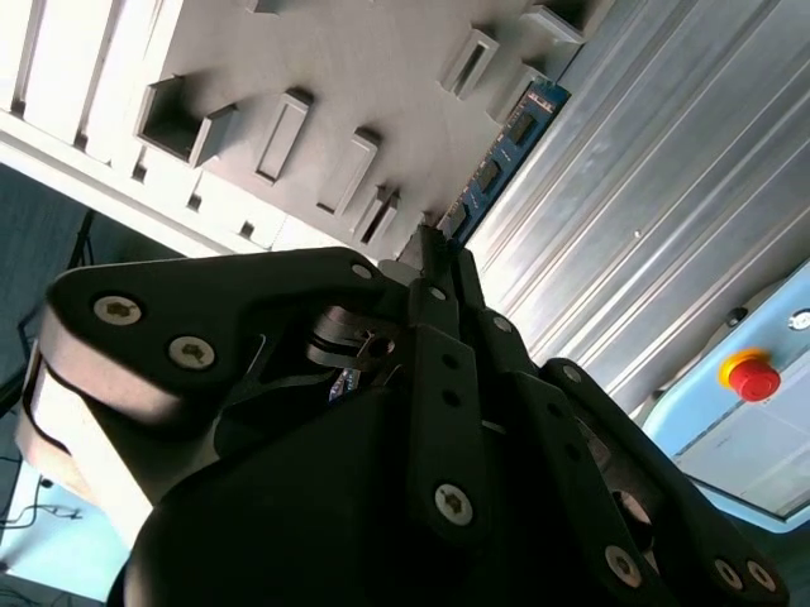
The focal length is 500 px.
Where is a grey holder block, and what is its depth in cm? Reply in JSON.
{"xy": [167, 127], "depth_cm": 30.0}
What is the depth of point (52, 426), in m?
0.081
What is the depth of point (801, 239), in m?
0.350
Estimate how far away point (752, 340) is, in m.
0.344
